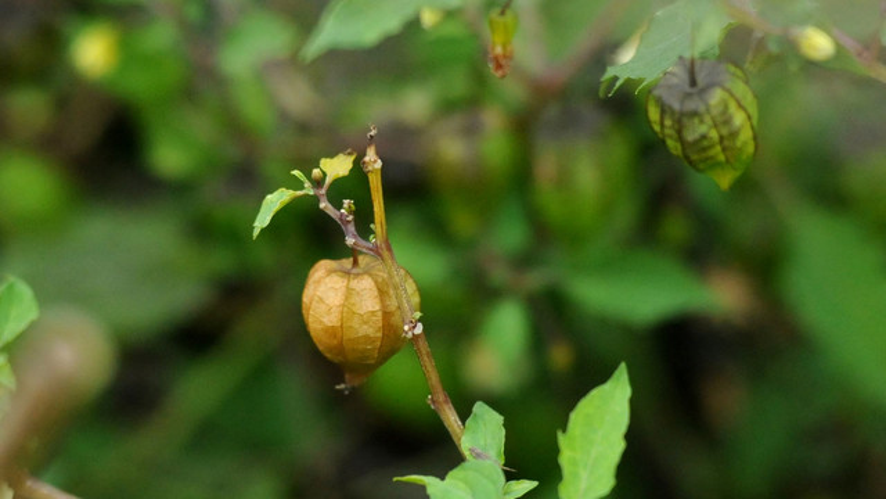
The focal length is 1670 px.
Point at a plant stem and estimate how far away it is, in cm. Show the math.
Location: (404, 298)
Edge pixels: (371, 129), (463, 453)
Size in pixels = √((463 − 371)² + (453 − 129)²) = 337 px
True size ≈ 6.8 cm
Distance = focal length × true size ÷ size in pixels = 1670 × 6.8 ÷ 337 = 33.7 cm
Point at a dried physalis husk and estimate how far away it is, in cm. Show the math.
Location: (706, 117)
Edge pixels: (677, 63), (739, 175)
Size in pixels = √((739 − 677)² + (175 − 63)²) = 128 px
True size ≈ 2.9 cm
Distance = focal length × true size ÷ size in pixels = 1670 × 2.9 ÷ 128 = 37.8 cm
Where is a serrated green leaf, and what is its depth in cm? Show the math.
Location: (638, 289)
Edge pixels: (564, 283), (712, 293)
Size in pixels = √((712 − 564)² + (293 − 283)²) = 148 px
True size ≈ 5.1 cm
Distance = focal length × true size ÷ size in pixels = 1670 × 5.1 ÷ 148 = 57.5 cm
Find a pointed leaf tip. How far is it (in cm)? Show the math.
Location: (273, 207)
Edge pixels: (252, 229), (303, 190)
Size in pixels = √((303 − 252)² + (229 − 190)²) = 64 px
True size ≈ 1.3 cm
Distance = focal length × true size ÷ size in pixels = 1670 × 1.3 ÷ 64 = 33.9 cm
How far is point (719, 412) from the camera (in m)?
0.682
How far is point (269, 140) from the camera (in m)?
0.660
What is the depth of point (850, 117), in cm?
64.4
